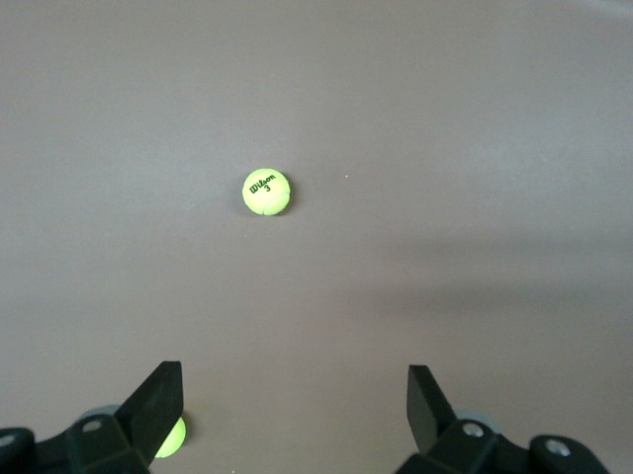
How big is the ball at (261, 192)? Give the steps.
True size ≈ 6.6 cm
Edge pixels: (242, 192), (289, 192)
Size in the image = 289 - 242 = 47 px
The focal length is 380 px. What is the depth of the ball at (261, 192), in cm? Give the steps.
Depth = focal length * true size / size in the image = 380 * 6.6 / 47 = 53.4 cm
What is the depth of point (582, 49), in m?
0.57
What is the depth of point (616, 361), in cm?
61.7
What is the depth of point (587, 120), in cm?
58.0
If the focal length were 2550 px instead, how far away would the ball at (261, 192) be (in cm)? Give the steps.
Depth = focal length * true size / size in the image = 2550 * 6.6 / 47 = 358.1 cm
